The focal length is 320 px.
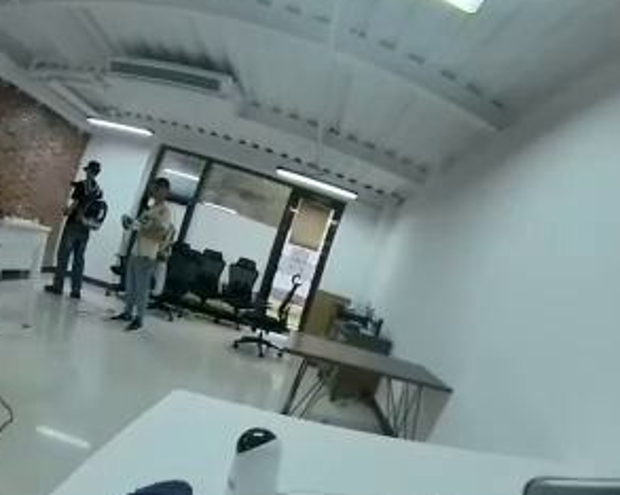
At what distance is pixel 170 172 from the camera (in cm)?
539.8

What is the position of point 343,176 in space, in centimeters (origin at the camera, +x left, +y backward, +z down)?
(-49.4, -518.5, -110.7)

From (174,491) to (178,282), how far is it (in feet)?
16.339

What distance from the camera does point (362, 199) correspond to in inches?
196.13

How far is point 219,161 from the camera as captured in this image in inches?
207.41

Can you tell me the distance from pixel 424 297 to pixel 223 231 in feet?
11.366

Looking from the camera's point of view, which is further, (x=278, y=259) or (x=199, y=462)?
(x=278, y=259)

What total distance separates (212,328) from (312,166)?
9.201 feet

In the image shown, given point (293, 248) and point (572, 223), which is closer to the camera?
point (572, 223)

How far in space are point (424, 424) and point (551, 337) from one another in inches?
43.68

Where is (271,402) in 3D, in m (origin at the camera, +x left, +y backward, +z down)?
(0.384, -2.568, 1.278)

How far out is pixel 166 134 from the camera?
5357mm

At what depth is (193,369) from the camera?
291.8 cm

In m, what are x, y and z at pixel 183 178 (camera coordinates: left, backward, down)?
(1.987, -5.371, -1.111)

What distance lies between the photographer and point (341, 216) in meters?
4.967

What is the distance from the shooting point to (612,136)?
1.080 m

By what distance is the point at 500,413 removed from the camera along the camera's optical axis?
108.1cm

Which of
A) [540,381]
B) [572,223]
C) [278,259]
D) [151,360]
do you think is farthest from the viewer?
[278,259]

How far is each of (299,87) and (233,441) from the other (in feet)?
11.554

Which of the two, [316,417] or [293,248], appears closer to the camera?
[316,417]

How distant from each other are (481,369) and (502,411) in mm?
317

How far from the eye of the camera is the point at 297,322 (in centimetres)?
485.7

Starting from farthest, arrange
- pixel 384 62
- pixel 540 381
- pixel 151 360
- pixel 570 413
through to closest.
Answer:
pixel 151 360, pixel 384 62, pixel 540 381, pixel 570 413
